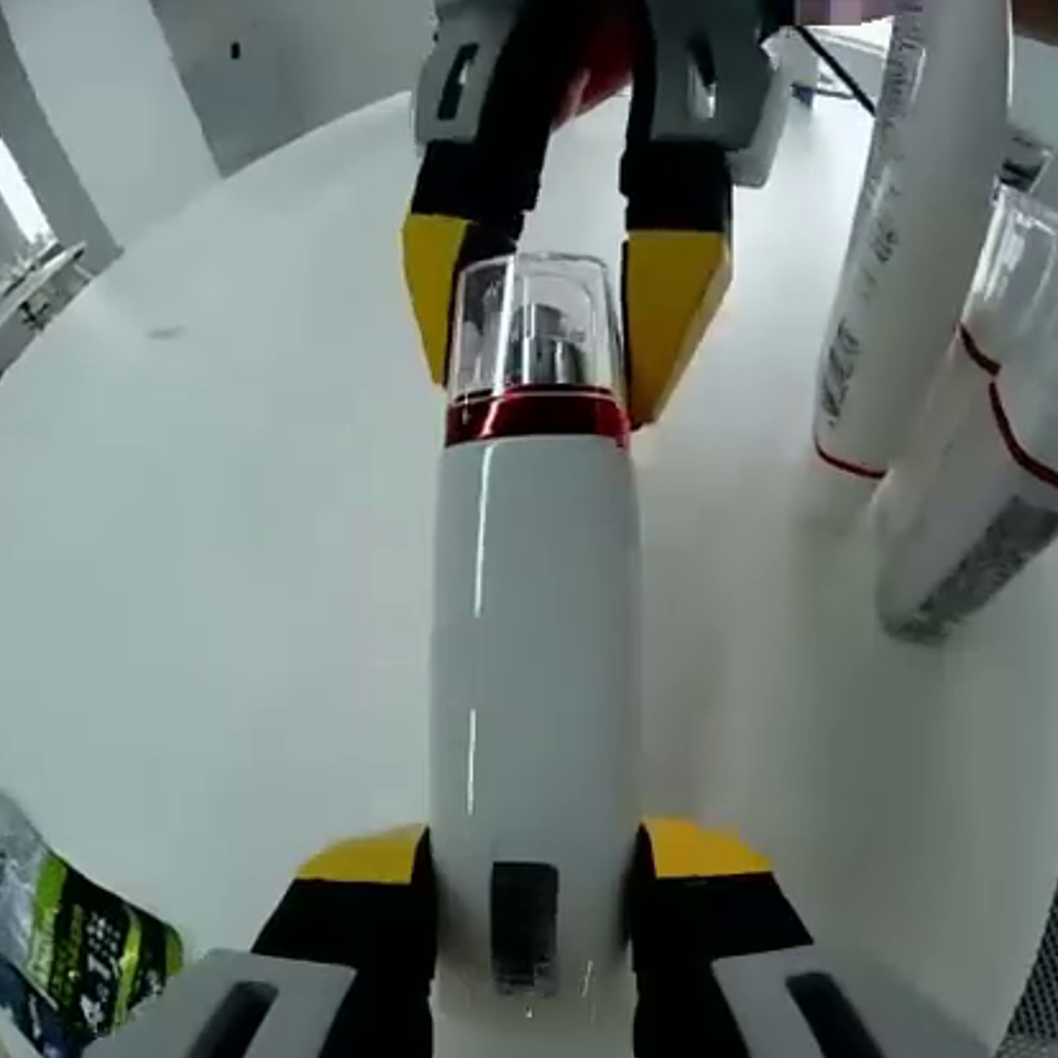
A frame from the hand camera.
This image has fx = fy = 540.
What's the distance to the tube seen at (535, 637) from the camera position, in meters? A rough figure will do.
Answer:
0.09m
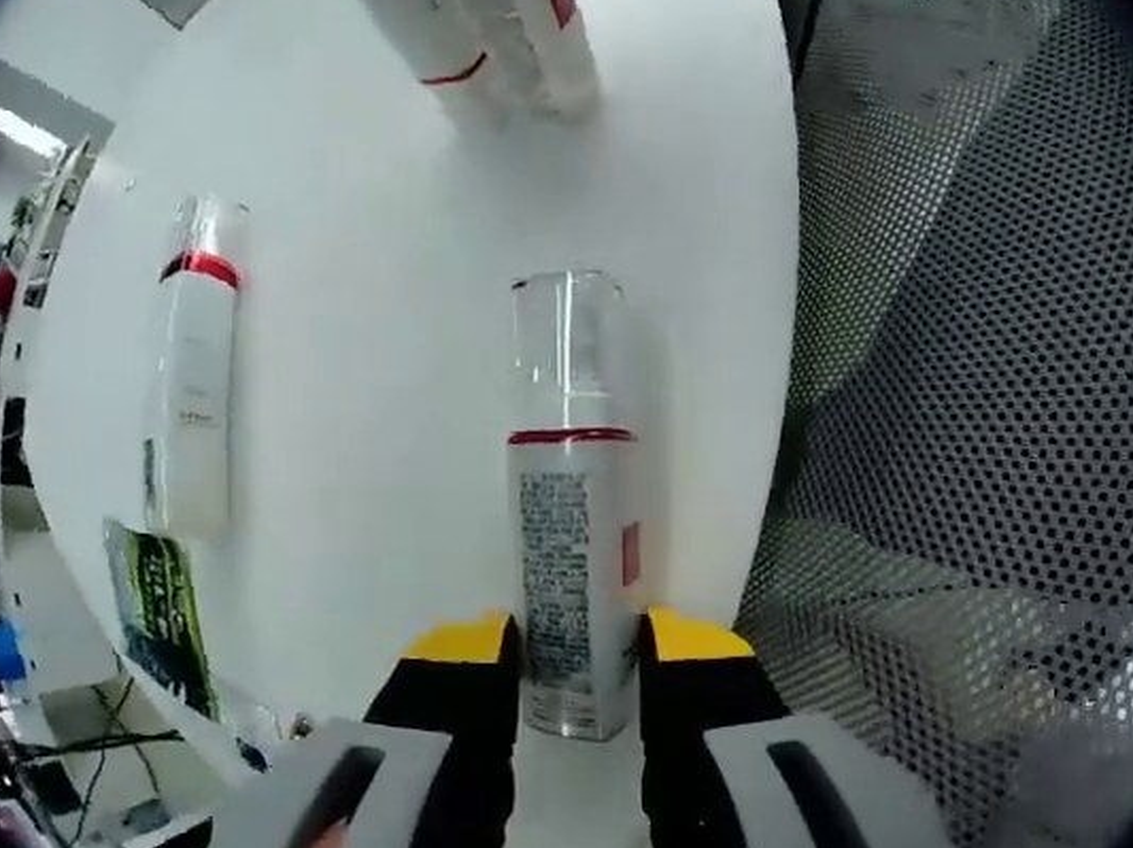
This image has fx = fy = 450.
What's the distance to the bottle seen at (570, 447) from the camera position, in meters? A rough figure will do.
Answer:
0.10m
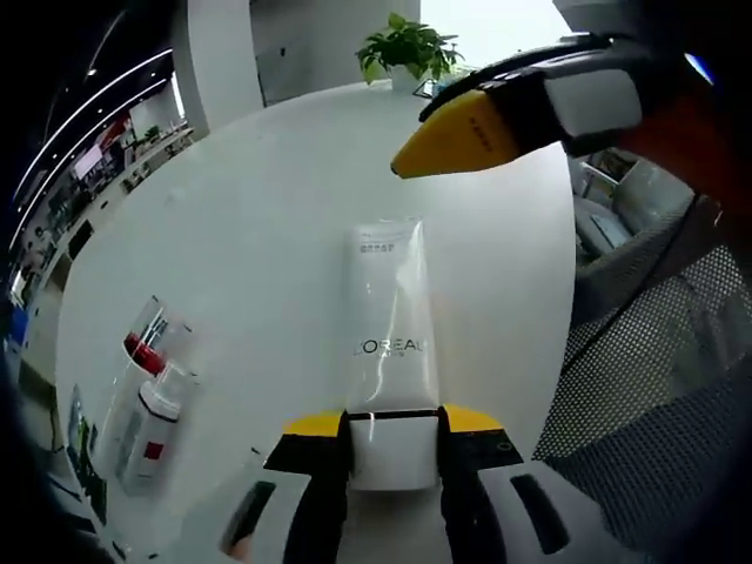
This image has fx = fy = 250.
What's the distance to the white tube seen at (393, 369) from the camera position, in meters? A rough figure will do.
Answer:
0.12m
